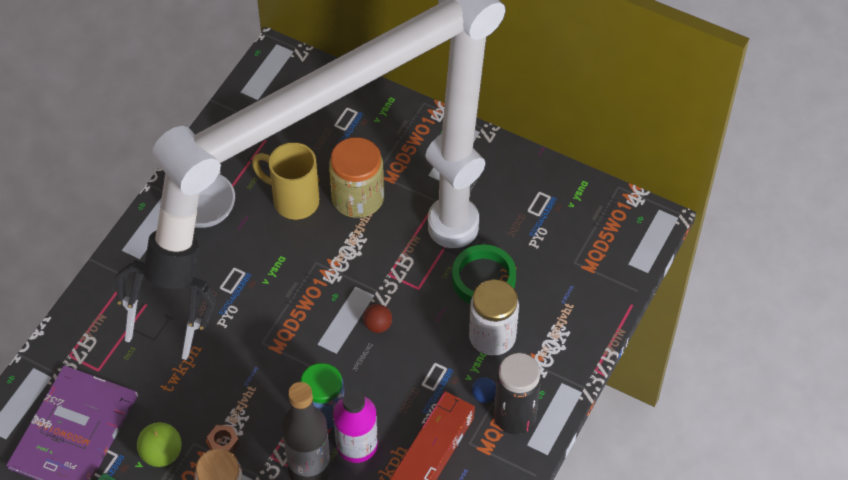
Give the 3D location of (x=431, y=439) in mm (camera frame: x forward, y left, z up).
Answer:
(2429, -10, -279)

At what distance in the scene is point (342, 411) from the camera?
7.767 feet

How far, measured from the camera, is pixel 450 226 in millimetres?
2623

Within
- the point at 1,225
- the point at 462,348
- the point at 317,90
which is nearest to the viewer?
the point at 317,90

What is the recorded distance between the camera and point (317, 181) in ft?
8.685

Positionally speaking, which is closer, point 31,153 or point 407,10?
point 407,10

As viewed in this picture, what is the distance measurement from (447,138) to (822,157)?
133.9 cm

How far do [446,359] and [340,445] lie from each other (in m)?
0.220

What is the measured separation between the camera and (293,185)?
2.597 metres

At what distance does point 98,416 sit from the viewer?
2478 mm

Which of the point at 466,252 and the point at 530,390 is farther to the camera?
the point at 466,252

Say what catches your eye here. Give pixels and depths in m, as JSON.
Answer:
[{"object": "bottle", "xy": [355, 427], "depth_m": 2.369}, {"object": "nut", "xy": [221, 433], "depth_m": 2.465}]

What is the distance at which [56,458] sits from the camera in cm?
244.2

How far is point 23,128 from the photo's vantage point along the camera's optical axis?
3.569 metres

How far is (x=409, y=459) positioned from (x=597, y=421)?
0.867m

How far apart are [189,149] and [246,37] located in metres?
1.597

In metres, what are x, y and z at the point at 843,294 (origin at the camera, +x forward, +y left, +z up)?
(3.359, -0.812, -0.105)

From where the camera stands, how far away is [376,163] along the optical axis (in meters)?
2.597
